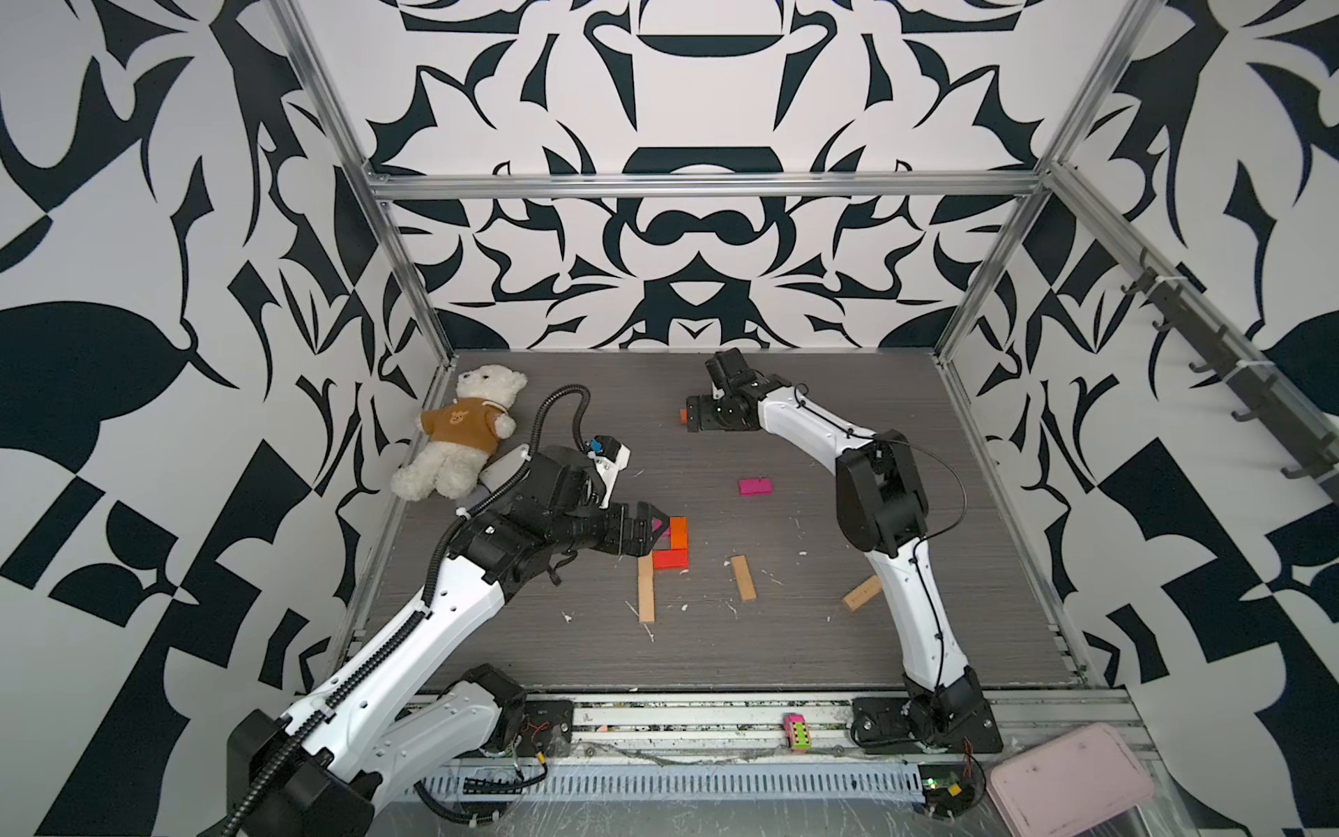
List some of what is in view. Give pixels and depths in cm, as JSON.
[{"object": "red block", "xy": [675, 559], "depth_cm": 91.3}, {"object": "magenta block", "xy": [747, 486], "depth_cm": 100.0}, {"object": "white teddy bear brown shirt", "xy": [463, 433], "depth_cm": 99.6}]
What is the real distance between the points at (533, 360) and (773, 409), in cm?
69.7
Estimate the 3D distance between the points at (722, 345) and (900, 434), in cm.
68.0
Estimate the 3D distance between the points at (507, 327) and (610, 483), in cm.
67.5
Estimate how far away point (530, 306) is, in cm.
118.0
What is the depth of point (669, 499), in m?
1.008
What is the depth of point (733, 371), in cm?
85.1
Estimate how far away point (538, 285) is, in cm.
113.6
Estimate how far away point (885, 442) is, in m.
0.634
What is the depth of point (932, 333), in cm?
124.8
